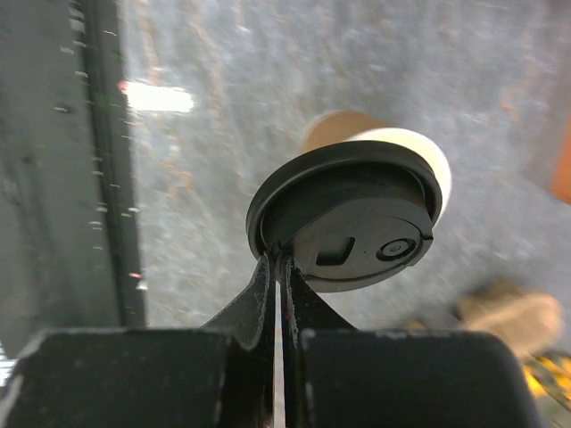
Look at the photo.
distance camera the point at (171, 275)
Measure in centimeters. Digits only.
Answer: 33.0
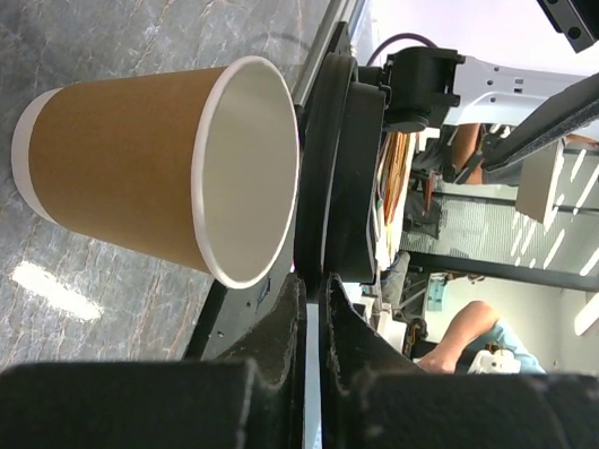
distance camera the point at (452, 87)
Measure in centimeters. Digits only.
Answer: 46.4
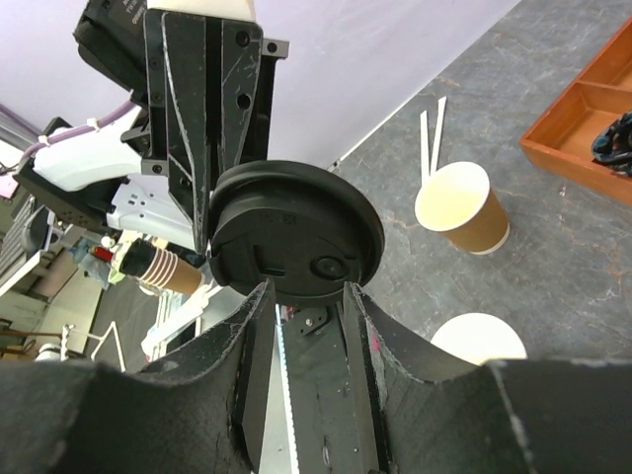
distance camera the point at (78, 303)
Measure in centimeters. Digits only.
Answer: 452.5
